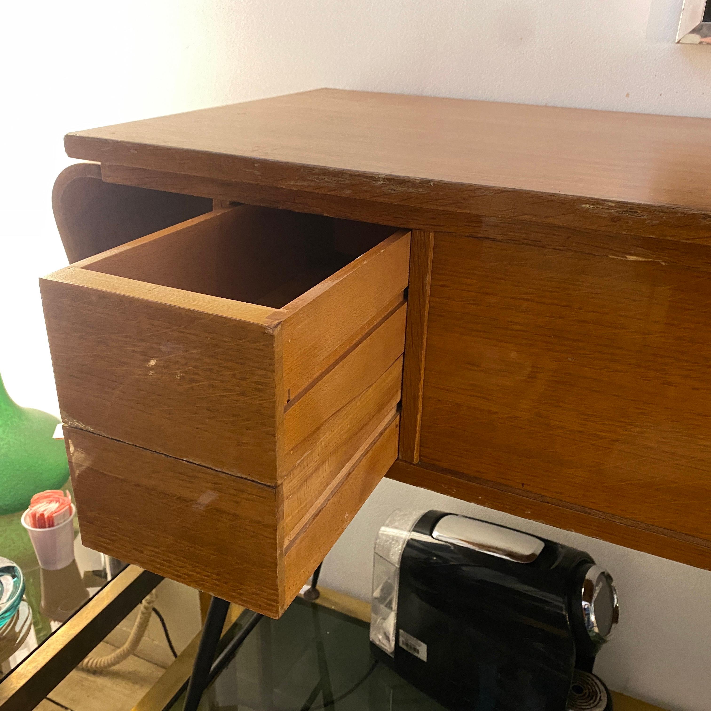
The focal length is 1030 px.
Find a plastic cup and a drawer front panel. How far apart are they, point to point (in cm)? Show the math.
Plastic cup: pixel (53, 543), depth ≈ 139.6 cm
Drawer front panel: pixel (165, 377), depth ≈ 84.0 cm
Offset in the image plane ≈ 34.9 cm
Depth offset = 139.6 - 84.0 = 55.6 cm
Total distance = sqrt(offset in the image plane^2 + depth offset^2) = sqrt(34.9^2 + 55.6^2) = 65.6 cm
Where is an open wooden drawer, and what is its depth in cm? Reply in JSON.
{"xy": [231, 393], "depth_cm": 82.0}
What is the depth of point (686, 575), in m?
1.374
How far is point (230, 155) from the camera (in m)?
0.940
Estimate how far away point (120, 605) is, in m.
1.390
